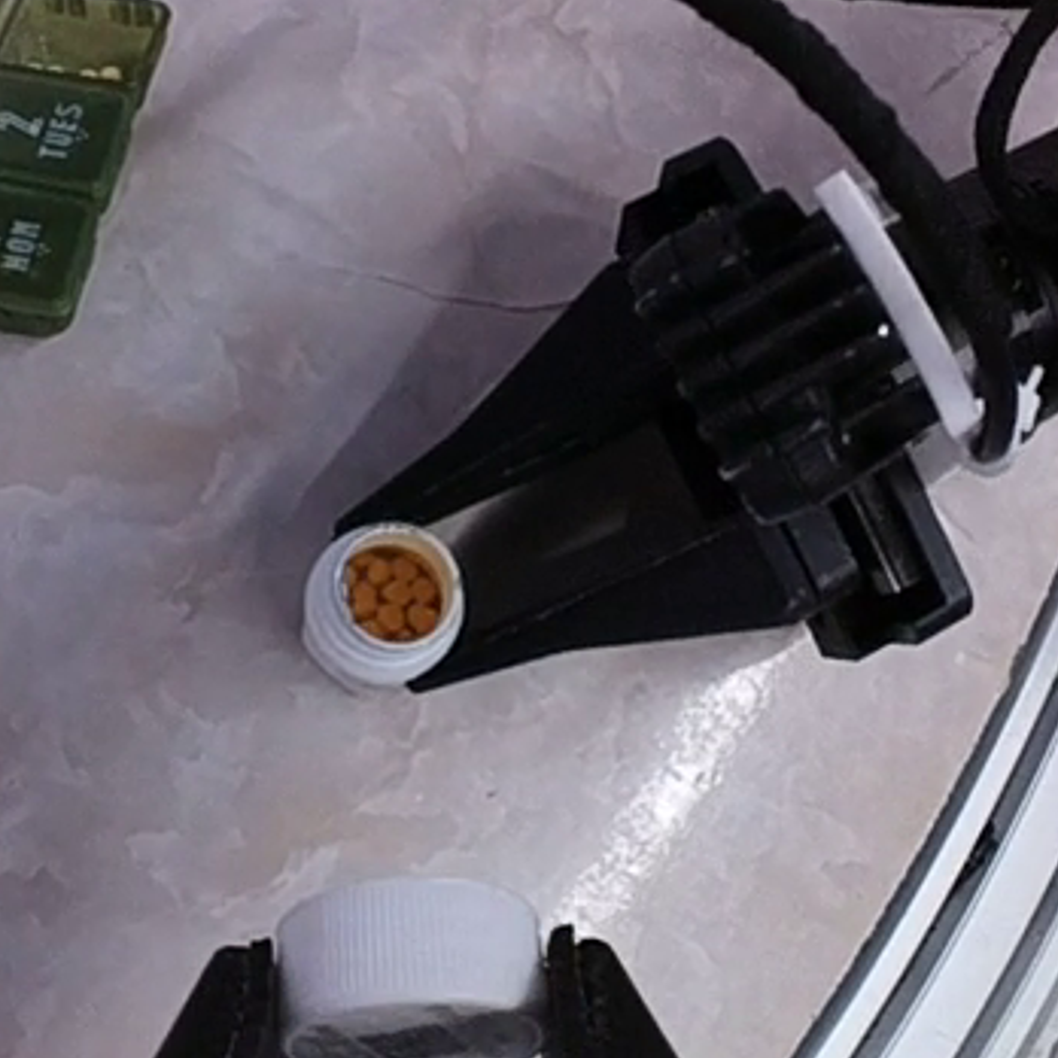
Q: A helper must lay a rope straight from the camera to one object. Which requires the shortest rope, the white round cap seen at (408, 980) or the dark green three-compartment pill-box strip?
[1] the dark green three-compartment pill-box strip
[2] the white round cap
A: 2
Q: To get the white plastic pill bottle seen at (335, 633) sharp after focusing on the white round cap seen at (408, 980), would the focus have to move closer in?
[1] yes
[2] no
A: 2
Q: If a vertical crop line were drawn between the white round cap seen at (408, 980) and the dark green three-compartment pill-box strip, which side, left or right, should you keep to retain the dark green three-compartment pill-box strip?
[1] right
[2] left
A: 2
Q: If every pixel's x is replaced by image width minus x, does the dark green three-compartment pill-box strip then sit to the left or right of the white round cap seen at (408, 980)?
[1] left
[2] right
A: 2
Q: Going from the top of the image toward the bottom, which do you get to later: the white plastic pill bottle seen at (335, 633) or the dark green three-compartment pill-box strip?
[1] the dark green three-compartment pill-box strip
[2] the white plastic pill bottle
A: 2
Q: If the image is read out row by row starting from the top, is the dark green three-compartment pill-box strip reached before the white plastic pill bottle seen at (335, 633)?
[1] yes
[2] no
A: 1
